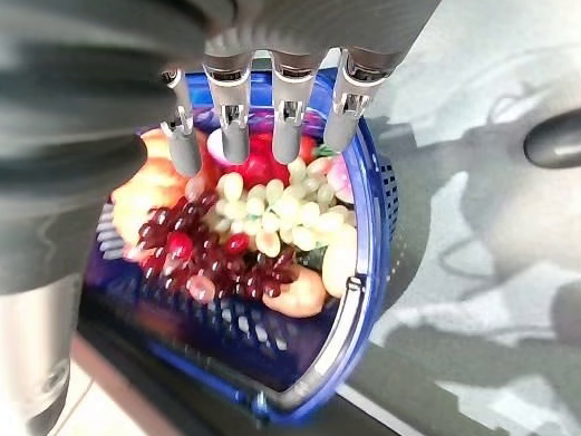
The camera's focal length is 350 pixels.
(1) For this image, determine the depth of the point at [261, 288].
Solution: About 44.4 centimetres from the camera.
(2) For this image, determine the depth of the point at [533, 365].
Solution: About 56.5 centimetres from the camera.
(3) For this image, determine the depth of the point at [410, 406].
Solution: About 64.4 centimetres from the camera.
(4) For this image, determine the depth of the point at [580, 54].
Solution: About 51.5 centimetres from the camera.
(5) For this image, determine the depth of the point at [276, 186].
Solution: About 42.7 centimetres from the camera.
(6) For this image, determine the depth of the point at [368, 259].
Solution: About 28.7 centimetres from the camera.
